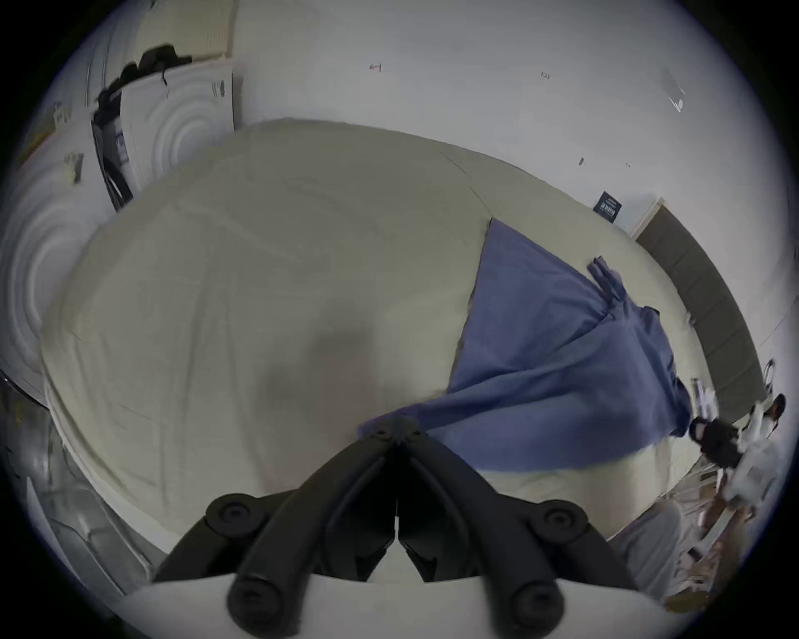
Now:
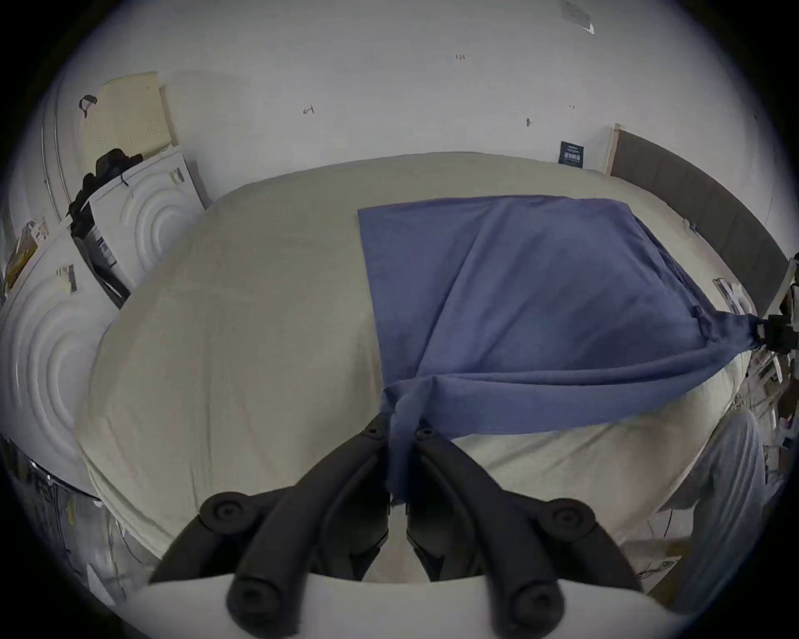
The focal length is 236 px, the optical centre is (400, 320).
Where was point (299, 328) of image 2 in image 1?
[312, 297]
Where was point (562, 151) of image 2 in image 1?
[601, 200]
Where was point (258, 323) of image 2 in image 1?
[267, 277]
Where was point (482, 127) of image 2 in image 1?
[536, 148]
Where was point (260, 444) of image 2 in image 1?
[244, 415]
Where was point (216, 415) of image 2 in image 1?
[199, 368]
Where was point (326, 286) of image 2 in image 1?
[350, 260]
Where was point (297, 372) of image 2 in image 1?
[301, 346]
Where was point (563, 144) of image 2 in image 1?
[605, 194]
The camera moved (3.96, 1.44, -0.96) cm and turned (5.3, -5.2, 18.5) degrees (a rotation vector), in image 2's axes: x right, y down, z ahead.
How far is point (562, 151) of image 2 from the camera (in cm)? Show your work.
Match in image 1: (601, 200)
Lens distortion: too large to triangulate
Depth ≈ 81.3 cm
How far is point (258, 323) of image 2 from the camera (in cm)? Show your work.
Match in image 1: (267, 277)
Lens distortion: too large to triangulate
Depth ≈ 23.1 cm
